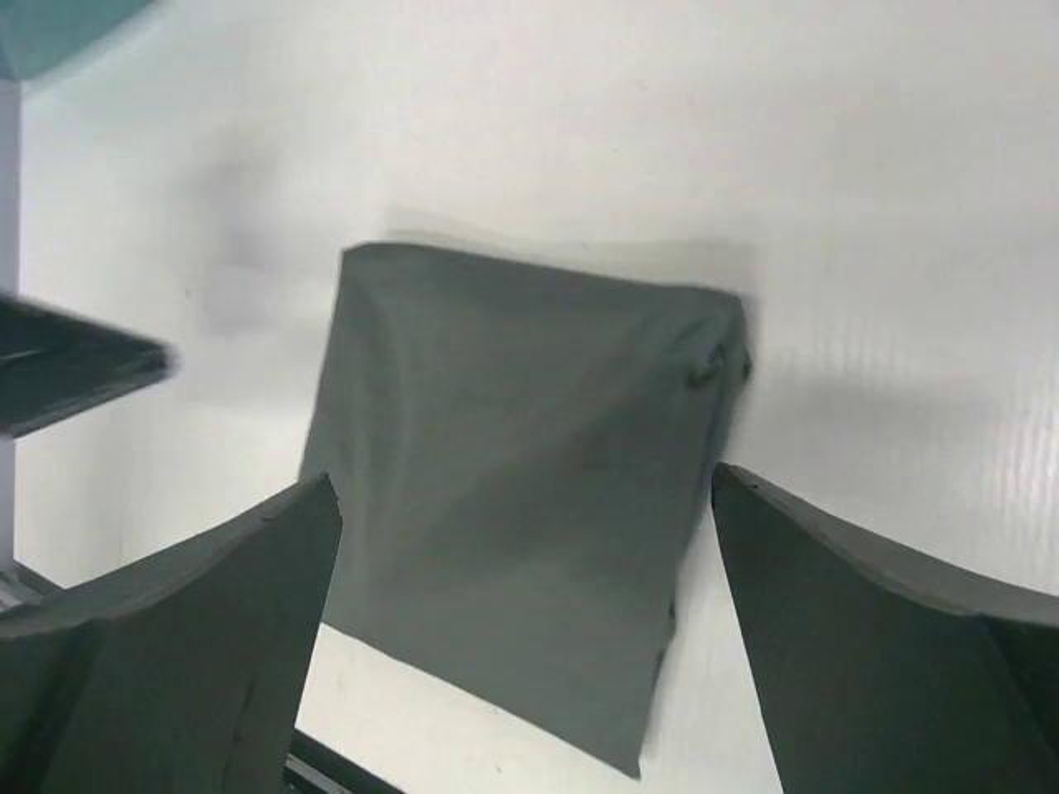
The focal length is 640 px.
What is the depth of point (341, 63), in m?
0.38
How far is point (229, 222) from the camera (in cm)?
43.7
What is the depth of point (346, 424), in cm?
35.3
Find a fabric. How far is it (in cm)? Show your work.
Pixel: (520, 429)
Edge pixels: (470, 692), (554, 270)
Size in the image = √((554 - 470)² + (692 - 270)²) = 430 px
Actual size ≈ 21.1 cm
Distance from the camera = focal length × actual size / size in the image = 640 × 21.1 / 430 = 31.4 cm
